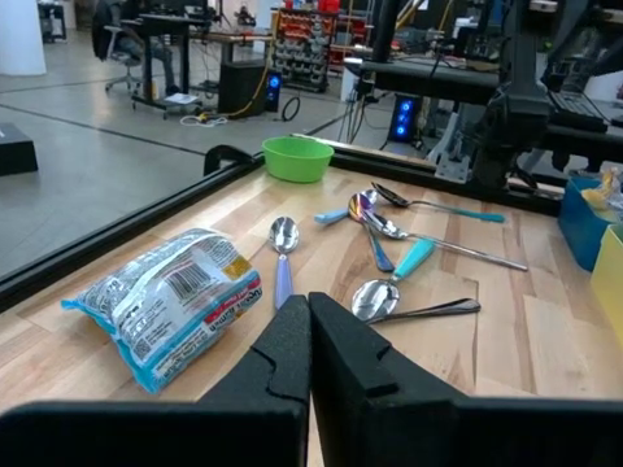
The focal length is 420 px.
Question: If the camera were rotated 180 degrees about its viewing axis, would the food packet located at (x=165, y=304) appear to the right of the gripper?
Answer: Yes

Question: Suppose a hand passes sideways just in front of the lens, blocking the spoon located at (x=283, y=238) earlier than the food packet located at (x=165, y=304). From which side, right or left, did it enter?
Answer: Right

